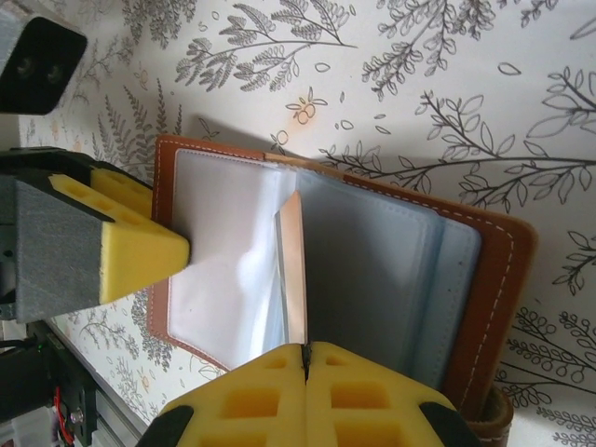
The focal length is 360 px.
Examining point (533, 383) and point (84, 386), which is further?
point (84, 386)

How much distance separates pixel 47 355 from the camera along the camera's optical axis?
14.64 inches

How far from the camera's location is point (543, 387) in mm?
94

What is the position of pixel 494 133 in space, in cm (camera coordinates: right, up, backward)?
(5.1, 2.4, -9.5)

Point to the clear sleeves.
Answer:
(372, 270)

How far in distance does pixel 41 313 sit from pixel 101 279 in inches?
1.13

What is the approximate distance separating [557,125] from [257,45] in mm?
113

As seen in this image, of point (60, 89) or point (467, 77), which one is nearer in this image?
point (467, 77)

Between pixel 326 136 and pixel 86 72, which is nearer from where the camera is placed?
pixel 326 136

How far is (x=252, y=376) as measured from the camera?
7.3 centimetres

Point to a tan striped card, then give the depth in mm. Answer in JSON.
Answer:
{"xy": [291, 270], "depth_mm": 107}

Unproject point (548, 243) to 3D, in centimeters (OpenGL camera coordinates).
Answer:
(6.2, -0.5, -9.0)

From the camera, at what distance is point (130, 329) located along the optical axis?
26.3 cm

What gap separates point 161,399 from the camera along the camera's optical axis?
242 mm

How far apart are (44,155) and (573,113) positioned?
0.682ft

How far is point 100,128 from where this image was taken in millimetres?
263

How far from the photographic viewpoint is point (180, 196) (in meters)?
0.17

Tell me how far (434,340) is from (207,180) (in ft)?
0.37

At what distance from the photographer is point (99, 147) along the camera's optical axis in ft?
0.88
